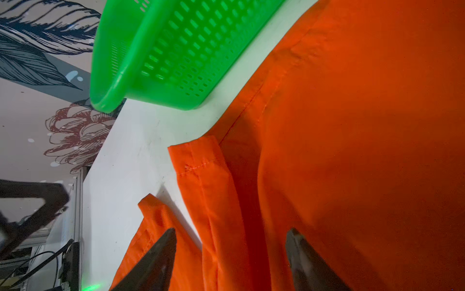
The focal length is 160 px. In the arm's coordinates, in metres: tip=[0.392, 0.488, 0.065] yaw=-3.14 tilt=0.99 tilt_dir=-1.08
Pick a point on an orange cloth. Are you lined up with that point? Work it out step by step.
Orange cloth: pixel (339, 131)
Where the gripper would land if it went straight down: (261, 229)
Offset right in the image ≈ 0.064 m
Offset up in the image ≈ 0.058 m
Image right, in the arm's axes = (cos(yaw), sin(yaw)) = (cos(-3.14), sin(-3.14)) = (-1.000, -0.002)
Image up, in the arm's axes = (-sin(yaw), cos(yaw)) = (0.002, -1.000)
Move = offset right · image right + offset up · image up = 0.064 · (-1.000, -0.002) + 0.058 · (0.002, -1.000) = (-0.064, -0.058) m
Goal = tip + move = (0.392, 0.488) + (-0.064, -0.058) = (0.328, 0.430) m
Distance to move = √((-0.064)² + (-0.058)²) = 0.086 m
Lined up (within 0.02 m)? 0.086 ≥ 0.02, so no
